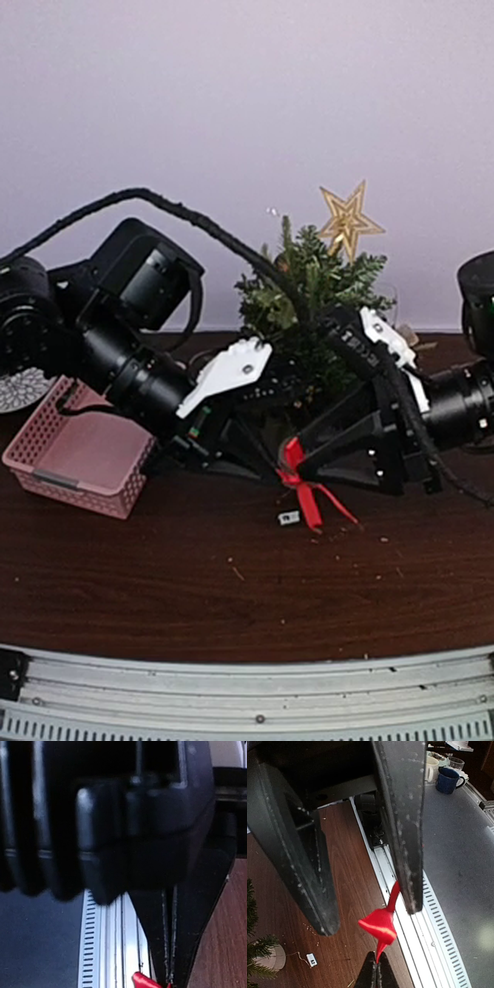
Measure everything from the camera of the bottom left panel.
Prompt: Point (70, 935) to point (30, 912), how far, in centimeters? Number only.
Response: 13

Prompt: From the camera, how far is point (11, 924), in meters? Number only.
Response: 0.58

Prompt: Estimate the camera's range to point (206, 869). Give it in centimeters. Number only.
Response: 10

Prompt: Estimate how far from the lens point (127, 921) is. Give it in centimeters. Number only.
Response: 51

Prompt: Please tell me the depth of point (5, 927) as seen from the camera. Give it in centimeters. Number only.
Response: 58

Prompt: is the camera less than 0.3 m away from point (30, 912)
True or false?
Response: False

